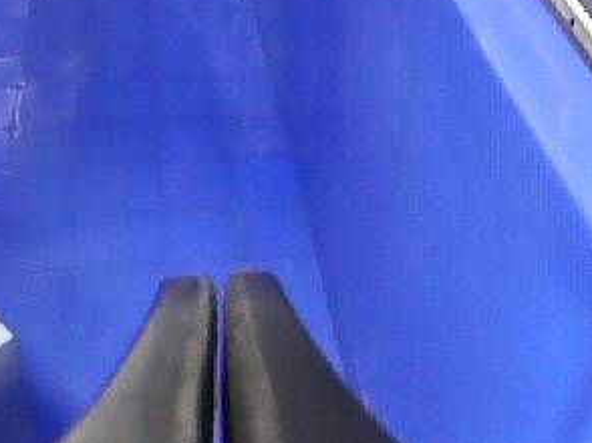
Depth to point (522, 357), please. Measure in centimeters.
19.3 centimeters
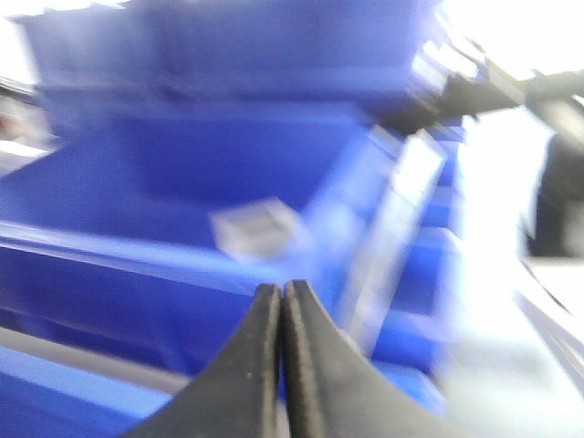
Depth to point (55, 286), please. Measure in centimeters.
42.6 centimeters
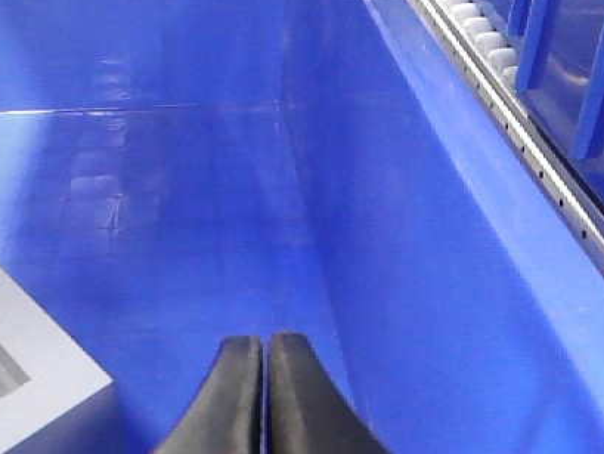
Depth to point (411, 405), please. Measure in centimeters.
25.6 centimeters
